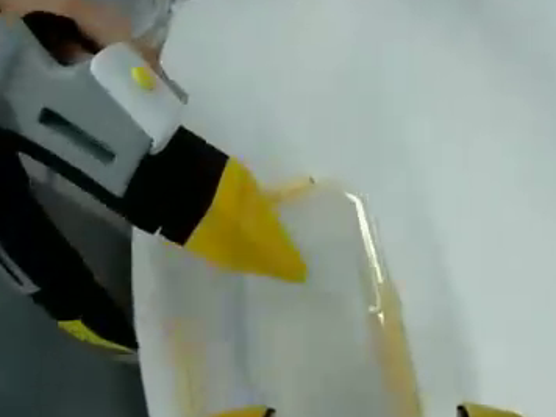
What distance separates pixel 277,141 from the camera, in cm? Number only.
28.0

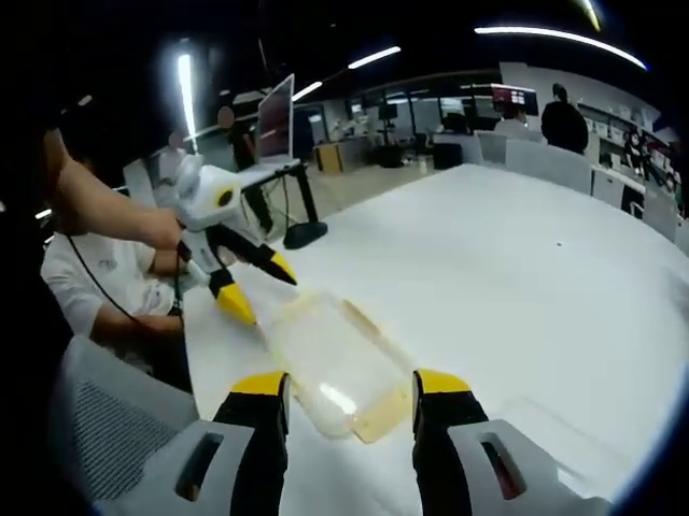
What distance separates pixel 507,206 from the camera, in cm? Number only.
46.7

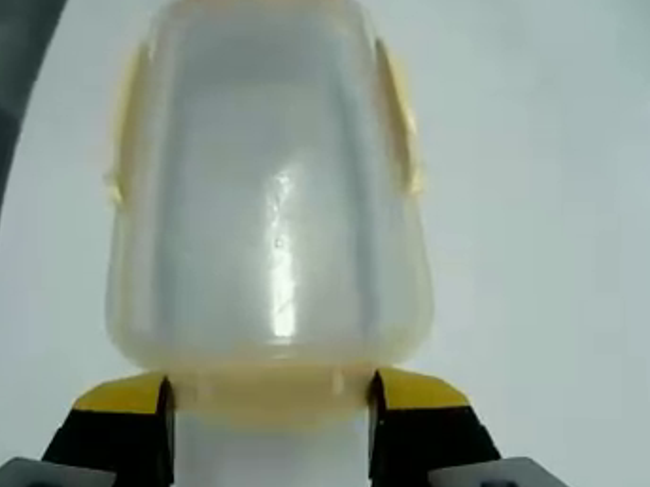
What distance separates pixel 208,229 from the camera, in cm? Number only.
17.3

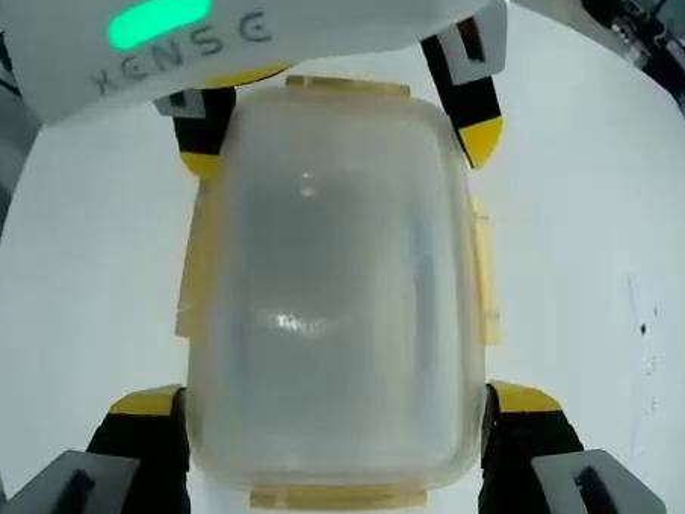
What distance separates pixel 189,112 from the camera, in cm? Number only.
10.9

